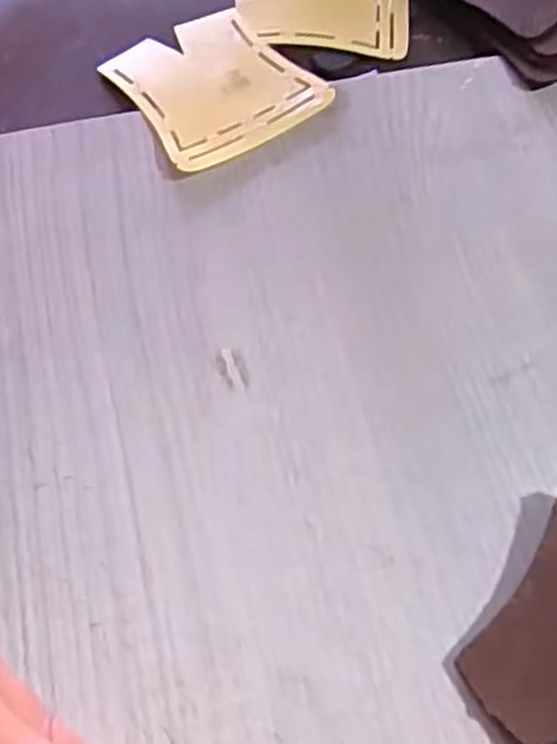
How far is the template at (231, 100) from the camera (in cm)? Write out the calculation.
Edges: (173, 166), (323, 80)
Actual size: about 7.6 cm
Size in pixels = sqrt((323 - 173)^2 + (166 - 80)^2) = 173 px
Focal length: about 790 px
Distance = focal length * actual size / size in pixels = 790 * 7.6 / 173 = 34.7 cm
